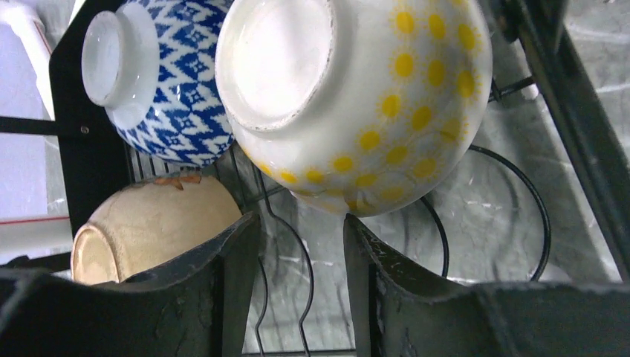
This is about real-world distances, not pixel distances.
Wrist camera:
Operator: How much distance lies between the spot at pixel (428, 83) and the spot at pixel (151, 191), point to point? Round it.
Robot: ~15 cm
Operator: From the camera, how far is the spot at pixel (336, 309)? Round it.
Robot: ~19 cm
Operator: Is the spot at pixel (151, 191) farther from the camera than the spot at pixel (443, 53)? Write 1 for yes and 0 for no.
Robot: 1
Operator: How far into the scene is the spot at pixel (428, 83), counting from the camera? Round it.
Robot: ~10 cm
Operator: I want to know how far the spot at pixel (440, 121) is from the camera. Round it.
Robot: ~11 cm
Operator: Need to know if the spot at pixel (477, 268) is further from the camera than the spot at pixel (282, 141). Write 1 for yes and 0 for no.
Robot: 1
